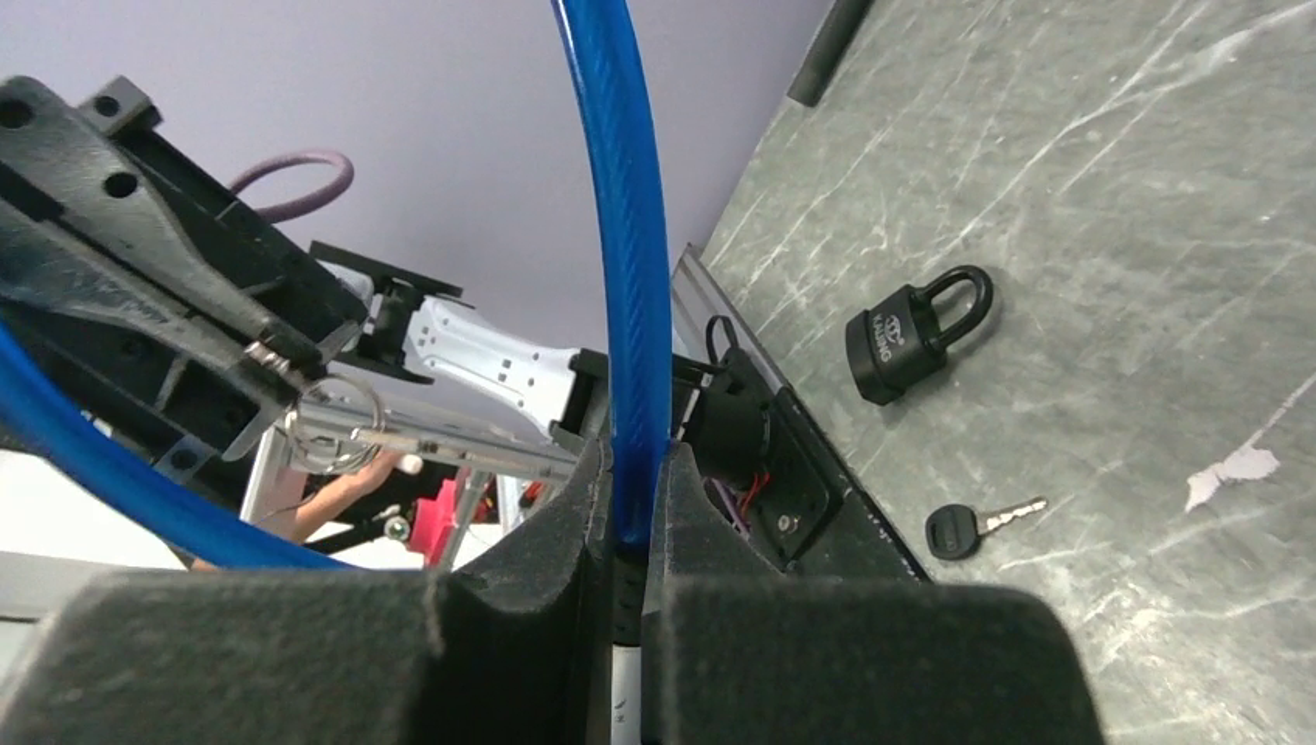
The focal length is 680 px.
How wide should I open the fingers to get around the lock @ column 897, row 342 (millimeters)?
50 millimeters

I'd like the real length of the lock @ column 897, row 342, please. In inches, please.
3.5 inches

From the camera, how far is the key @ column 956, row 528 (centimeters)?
32.8 centimeters

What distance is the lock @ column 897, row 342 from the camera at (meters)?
0.371 meters

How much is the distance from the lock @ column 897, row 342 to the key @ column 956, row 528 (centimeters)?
10.3 centimeters

